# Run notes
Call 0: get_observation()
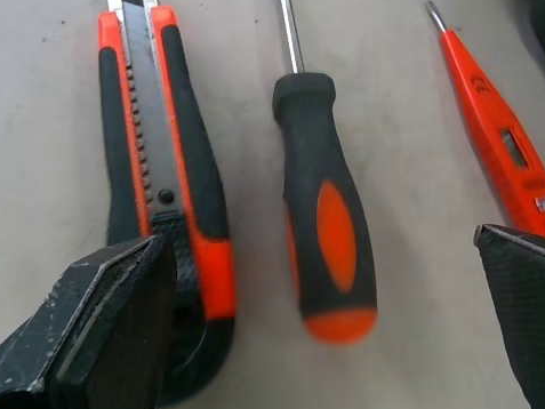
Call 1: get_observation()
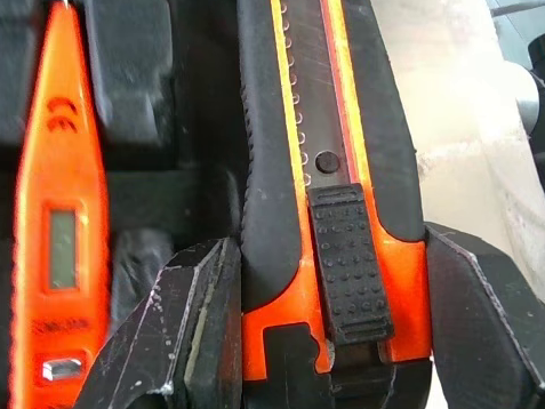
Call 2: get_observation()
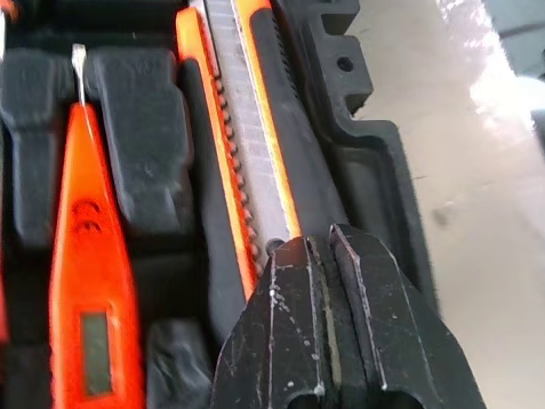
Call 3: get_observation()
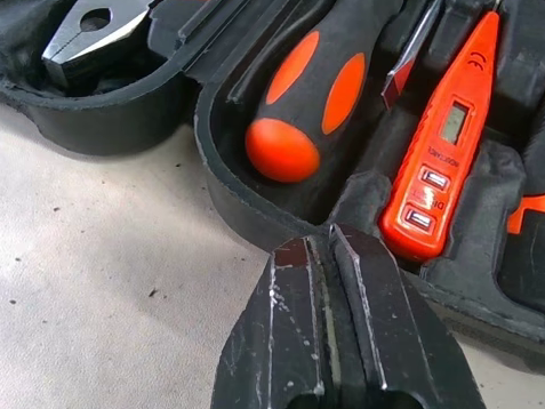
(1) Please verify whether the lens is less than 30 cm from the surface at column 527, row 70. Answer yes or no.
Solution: yes
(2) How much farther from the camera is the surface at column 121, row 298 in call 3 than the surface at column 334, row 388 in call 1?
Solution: 2.5 cm
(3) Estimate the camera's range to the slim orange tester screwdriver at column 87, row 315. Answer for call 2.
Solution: about 9.2 cm
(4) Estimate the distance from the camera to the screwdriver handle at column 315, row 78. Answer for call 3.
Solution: about 12.3 cm
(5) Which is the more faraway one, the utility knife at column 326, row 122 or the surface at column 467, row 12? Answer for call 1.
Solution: the surface at column 467, row 12
